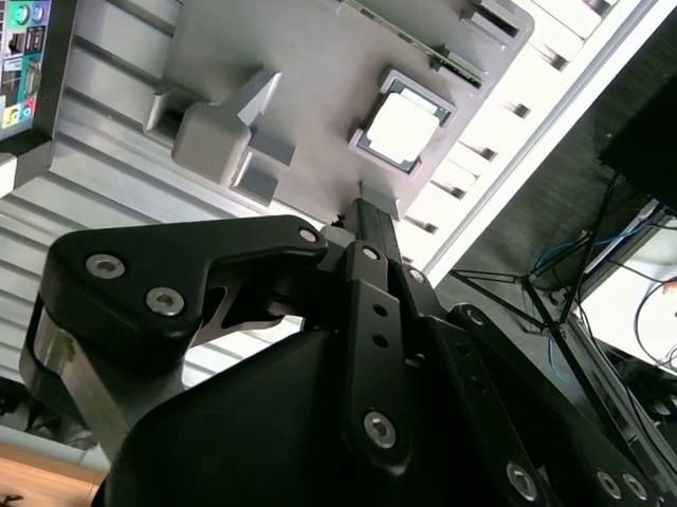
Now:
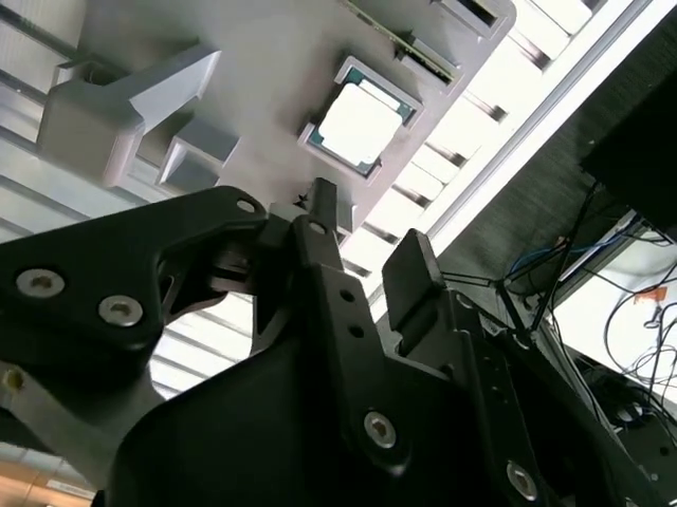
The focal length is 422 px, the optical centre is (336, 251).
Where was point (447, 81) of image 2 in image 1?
[478, 86]
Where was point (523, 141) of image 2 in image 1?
[545, 133]
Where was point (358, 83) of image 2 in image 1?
[400, 92]
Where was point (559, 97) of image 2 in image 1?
[576, 93]
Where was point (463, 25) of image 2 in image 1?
[489, 37]
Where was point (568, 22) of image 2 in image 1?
[581, 28]
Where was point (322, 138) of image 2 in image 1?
[369, 141]
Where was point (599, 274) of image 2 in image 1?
[625, 265]
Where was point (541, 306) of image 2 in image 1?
[567, 301]
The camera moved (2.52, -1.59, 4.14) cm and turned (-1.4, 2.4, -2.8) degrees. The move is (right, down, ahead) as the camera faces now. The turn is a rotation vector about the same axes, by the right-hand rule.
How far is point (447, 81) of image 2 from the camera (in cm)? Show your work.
Match in image 1: (478, 86)
Lens distortion: small
Corrected for the turn = (478, 86) rotated by (1.4, -2.4, 2.8) degrees = (468, 83)
Parallax in x = 468 - 447 = 21 px
Pixels from centre = 468 - 336 = 132 px
Depth = (focal length · move right - pixels from centre · move ahead) / parallax = (422 · 2.52 - 132 · 4.14) / 21 = (1063.44 - 546.48) / 21 = 516.96 / 21 = 24.6 cm
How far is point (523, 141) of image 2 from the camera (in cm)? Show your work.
Match in image 1: (545, 133)
Lens distortion: small
Corrected for the turn = (545, 133) rotated by (1.4, -2.4, 2.8) degrees = (530, 134)
Parallax in x = 530 - 523 = 7 px, too small to triangulate
Depth ≈ 29.2 cm
